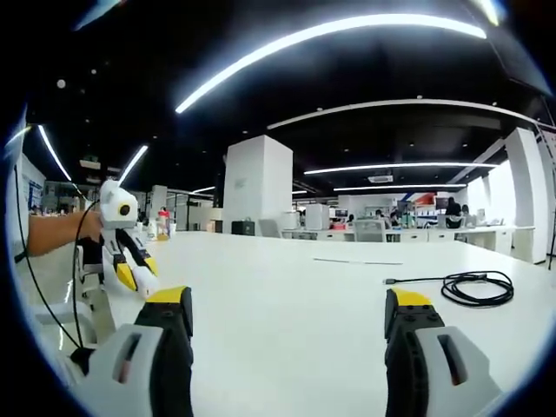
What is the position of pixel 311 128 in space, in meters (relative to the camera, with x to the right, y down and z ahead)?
(0.438, -1.624, 3.278)

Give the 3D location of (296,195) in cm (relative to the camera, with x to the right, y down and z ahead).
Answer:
(22.8, -49.1, 531.0)

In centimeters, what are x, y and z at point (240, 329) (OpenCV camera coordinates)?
(-5.7, 13.8, 17.8)

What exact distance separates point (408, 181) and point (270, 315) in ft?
20.620

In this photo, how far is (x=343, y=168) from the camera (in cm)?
474.4

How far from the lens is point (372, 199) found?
16.926ft

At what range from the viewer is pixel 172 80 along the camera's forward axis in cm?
167.2

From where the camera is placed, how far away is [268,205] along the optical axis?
10.860ft

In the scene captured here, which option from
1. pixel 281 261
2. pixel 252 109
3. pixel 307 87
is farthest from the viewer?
pixel 252 109

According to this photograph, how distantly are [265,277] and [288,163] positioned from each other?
3.775m

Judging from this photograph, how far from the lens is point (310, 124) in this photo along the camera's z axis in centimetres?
315.5

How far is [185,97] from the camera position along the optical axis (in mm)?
2001

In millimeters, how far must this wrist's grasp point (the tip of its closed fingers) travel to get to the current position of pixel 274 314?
133

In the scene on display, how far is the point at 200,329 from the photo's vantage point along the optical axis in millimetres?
163

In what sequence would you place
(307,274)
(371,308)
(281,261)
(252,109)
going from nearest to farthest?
1. (371,308)
2. (307,274)
3. (281,261)
4. (252,109)

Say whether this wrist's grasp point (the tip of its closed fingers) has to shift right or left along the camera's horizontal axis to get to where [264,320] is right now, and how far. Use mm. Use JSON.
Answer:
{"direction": "left", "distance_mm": 43}

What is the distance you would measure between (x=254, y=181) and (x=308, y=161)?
204.4 cm

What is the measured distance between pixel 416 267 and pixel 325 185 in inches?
196.79

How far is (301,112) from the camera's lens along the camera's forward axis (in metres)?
2.793

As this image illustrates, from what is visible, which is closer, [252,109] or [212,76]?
[212,76]

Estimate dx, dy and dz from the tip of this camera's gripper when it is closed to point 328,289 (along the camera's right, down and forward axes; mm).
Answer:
(64, 91, 190)

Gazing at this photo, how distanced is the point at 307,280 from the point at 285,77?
2.551 metres

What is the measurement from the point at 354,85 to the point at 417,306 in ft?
9.237

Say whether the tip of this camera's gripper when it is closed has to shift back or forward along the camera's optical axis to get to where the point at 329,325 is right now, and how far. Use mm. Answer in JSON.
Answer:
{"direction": "forward", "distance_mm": 63}

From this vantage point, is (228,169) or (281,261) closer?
(281,261)

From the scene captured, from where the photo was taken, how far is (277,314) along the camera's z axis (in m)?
0.223

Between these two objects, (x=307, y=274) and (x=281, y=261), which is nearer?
(x=307, y=274)
